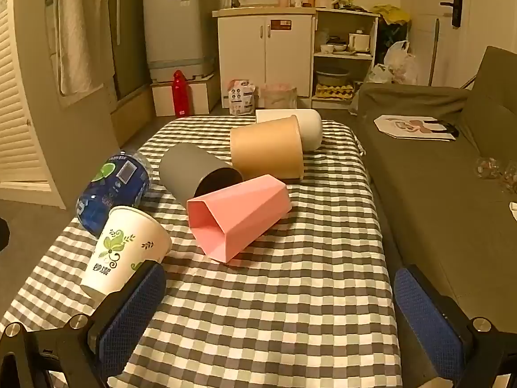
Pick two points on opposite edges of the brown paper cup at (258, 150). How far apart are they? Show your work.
Real span ≈ 8.8 cm
Endpoints: (231, 154), (301, 146)
Apparent span = sqrt((301 - 231)^2 + (154 - 146)^2) = 70 px
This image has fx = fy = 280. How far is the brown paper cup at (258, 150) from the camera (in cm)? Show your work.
Distance from the camera = focal length * real span / apparent span = 280 * 8.8 / 70 = 35.2 cm
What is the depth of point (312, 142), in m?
0.423
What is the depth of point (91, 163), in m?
1.281
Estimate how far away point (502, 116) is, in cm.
77.4
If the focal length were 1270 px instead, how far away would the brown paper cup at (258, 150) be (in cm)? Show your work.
Distance from the camera = focal length * real span / apparent span = 1270 * 8.8 / 70 = 159.7 cm
